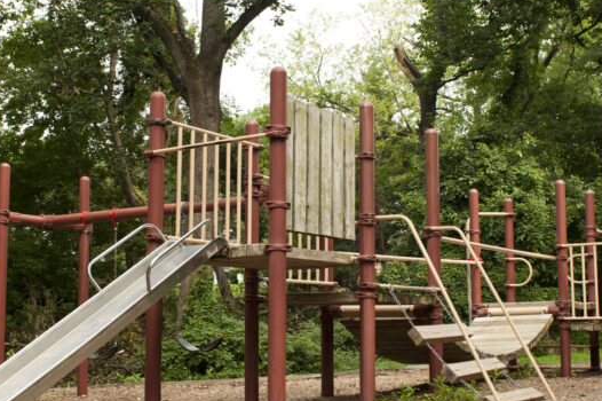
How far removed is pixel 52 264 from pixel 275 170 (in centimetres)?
1355

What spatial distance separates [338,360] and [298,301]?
25.2 ft

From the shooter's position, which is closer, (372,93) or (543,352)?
(543,352)

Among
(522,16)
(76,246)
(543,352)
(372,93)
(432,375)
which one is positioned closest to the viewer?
(432,375)

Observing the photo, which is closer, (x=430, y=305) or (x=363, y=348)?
(x=363, y=348)

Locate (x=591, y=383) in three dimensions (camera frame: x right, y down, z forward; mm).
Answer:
(2882, 1814, 8602)

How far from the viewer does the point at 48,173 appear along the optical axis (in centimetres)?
1947

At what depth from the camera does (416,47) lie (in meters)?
24.6

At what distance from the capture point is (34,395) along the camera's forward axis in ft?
15.5

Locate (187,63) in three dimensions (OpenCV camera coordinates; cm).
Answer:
(-206, -248, 1613)

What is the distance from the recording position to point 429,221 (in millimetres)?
7450

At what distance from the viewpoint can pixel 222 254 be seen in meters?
6.12

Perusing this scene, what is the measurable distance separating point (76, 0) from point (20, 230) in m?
5.11

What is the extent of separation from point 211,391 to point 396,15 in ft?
87.9

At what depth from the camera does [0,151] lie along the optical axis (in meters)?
20.0

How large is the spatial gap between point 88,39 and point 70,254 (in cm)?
520

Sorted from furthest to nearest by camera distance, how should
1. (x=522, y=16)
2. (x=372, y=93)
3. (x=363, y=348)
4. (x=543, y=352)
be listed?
(x=372, y=93) → (x=522, y=16) → (x=543, y=352) → (x=363, y=348)

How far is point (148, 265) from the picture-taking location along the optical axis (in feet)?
18.0

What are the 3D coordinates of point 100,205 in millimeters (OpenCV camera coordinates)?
(-4618, 129, 20360)

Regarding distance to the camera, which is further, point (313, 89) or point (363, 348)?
point (313, 89)

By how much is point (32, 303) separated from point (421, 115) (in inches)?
488

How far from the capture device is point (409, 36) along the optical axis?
33.1 meters

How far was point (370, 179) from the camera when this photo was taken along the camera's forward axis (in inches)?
259
